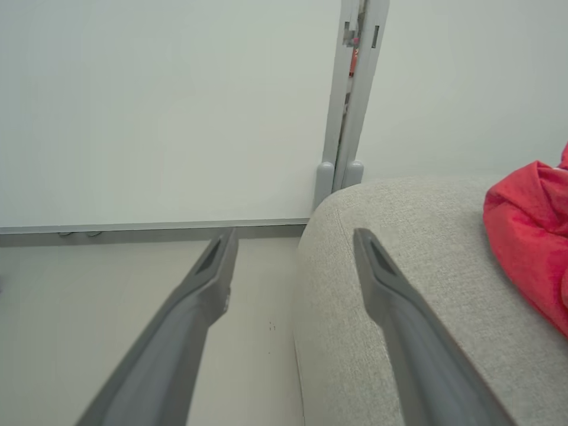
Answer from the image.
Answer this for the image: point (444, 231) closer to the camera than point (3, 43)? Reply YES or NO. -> YES
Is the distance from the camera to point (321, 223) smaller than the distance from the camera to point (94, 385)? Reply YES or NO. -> YES
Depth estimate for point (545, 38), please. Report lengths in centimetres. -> 58.7 centimetres
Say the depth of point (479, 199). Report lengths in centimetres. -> 34.1 centimetres
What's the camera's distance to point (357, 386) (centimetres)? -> 22.5 centimetres
